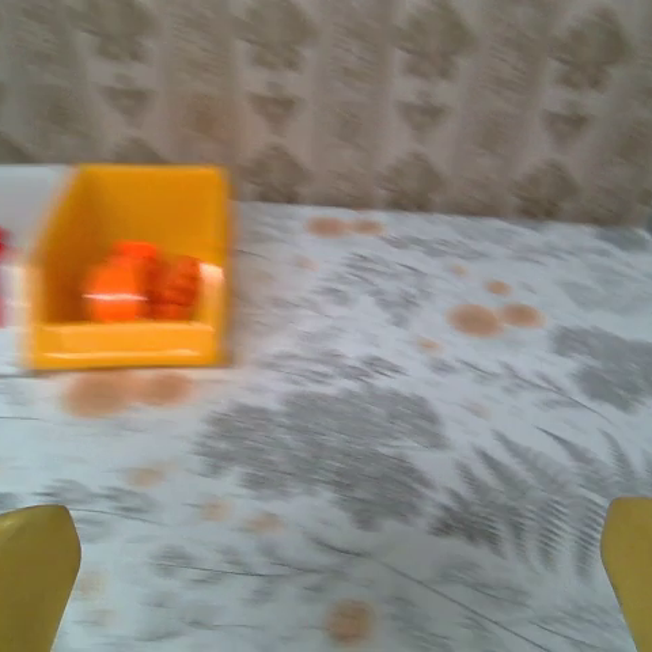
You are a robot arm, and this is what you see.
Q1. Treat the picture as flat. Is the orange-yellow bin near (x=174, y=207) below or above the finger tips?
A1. above

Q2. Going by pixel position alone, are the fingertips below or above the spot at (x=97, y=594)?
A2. above

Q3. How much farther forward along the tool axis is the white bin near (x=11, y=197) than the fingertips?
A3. about 0.36 metres

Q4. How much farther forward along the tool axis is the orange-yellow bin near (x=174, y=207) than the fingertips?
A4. about 0.38 metres

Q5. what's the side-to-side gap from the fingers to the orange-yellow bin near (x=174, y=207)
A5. left: 0.13 metres

